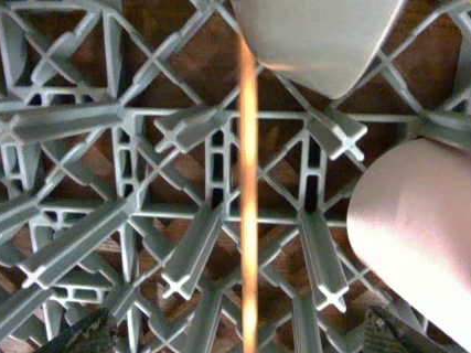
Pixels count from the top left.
With respect to the pink cup located at column 461, row 243, does a leftward slide of the gripper in the camera image move it toward it or away from it?
=> away from it
Is the right half of the image free of the part of the rack located at column 163, row 221?
=> yes
